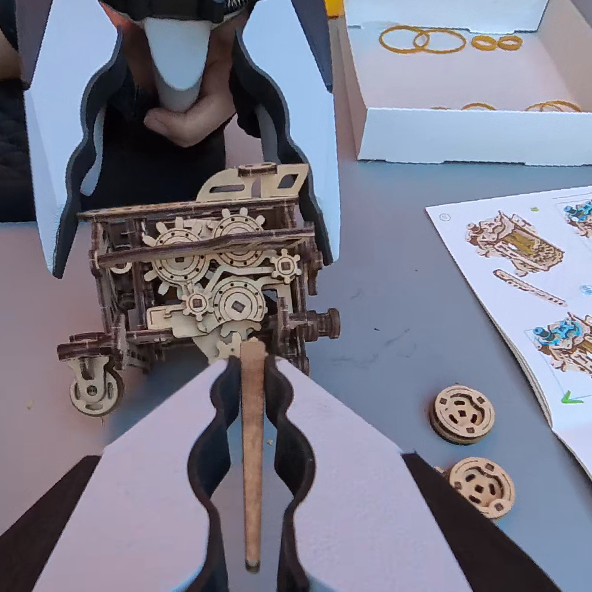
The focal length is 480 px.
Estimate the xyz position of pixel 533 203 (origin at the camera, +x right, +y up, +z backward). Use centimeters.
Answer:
(14.3, 4.8, -32.7)

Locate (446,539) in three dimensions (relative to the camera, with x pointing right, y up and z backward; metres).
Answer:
(0.024, -0.040, -0.072)

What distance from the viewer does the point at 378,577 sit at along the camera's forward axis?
0.211 feet

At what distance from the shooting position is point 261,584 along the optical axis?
16.1 centimetres

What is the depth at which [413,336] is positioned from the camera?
0.820ft

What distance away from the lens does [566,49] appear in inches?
17.13

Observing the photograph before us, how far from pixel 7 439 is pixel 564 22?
0.489m

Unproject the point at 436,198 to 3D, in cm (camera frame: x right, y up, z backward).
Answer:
(8.4, 5.2, -32.5)

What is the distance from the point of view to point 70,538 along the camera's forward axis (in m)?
0.068

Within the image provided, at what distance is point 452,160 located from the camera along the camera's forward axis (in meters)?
0.349

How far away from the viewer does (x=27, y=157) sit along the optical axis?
0.295 m

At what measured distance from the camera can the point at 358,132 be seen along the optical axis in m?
0.347

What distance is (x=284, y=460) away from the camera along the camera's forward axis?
0.104 meters
